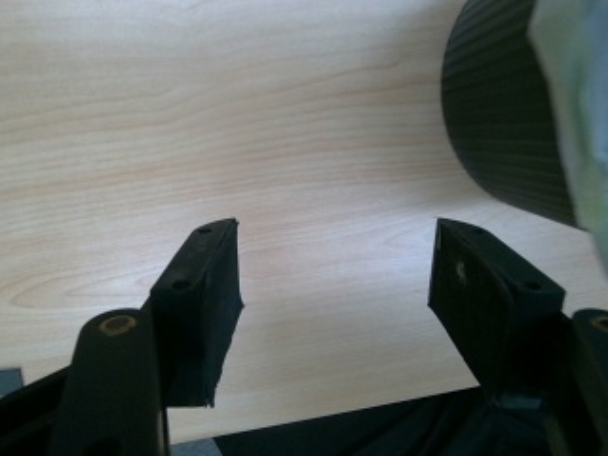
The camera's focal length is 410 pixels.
Is the spot at (228, 424) nearer the camera than the spot at (84, 202), or is it the reverse? spot at (84, 202)
Is the spot at (341, 398) nearer the camera than the spot at (223, 97), or is it the reverse? spot at (223, 97)
Is the spot at (477, 27) nearer the camera than the spot at (380, 141), or is it the reverse? spot at (477, 27)
Tell me the distance between the spot at (228, 424) and the spot at (341, 398). Give it in centimeters. 9.4
How far into the scene is the spot at (407, 240), counting from the camera? Give it in centimeters. 32.0
How far is it from the spot at (223, 97) over to the spot at (477, 27)? Give it in centimeters. 16.6
